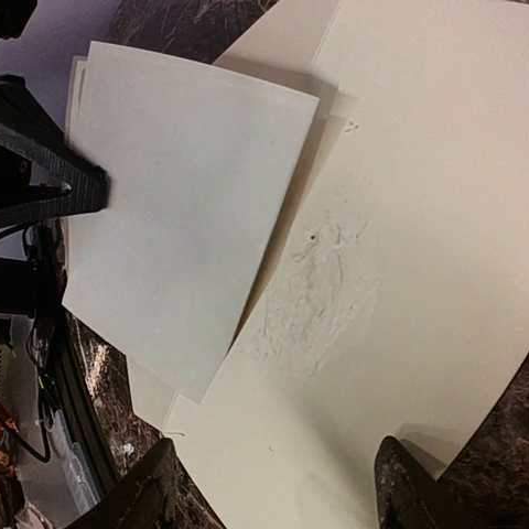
<question>Compared with the envelope, does the letter need the focus ring turned more toward infinity?</question>
<answer>Yes.</answer>
<question>If the letter were turned to face the envelope, would it be facing to the right or left in the photo?</question>
<answer>Right.</answer>
<question>If a portrait-mode effect kept the foreground crisp and blurred the background, which of the letter or the envelope would end up sharper?</question>
<answer>The envelope.</answer>
<question>For a person standing opposite the camera and facing it, which side of the letter is the envelope on from their point of view, right or left?</question>
<answer>Left.</answer>
